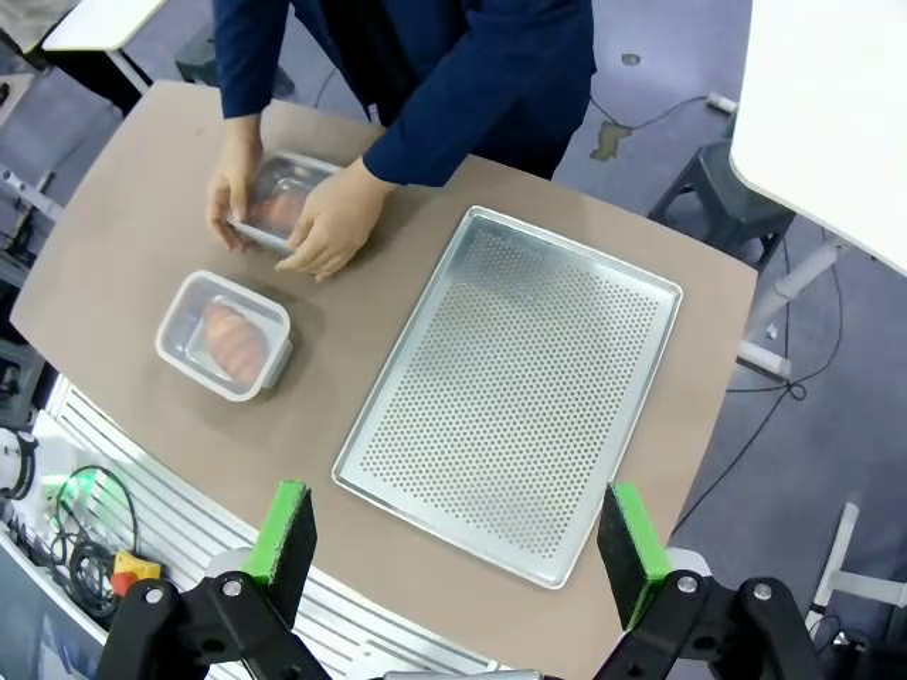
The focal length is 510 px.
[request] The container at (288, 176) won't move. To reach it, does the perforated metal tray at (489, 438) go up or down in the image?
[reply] up
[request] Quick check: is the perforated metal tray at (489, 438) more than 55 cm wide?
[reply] no
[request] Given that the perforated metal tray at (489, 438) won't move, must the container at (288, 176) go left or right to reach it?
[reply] right
